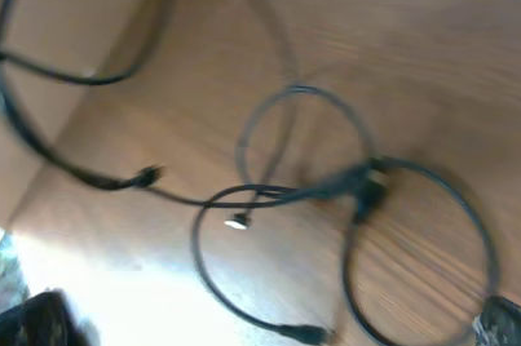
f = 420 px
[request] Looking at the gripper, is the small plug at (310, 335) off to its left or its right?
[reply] right
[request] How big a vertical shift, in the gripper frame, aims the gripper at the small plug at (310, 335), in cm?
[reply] down 21.2
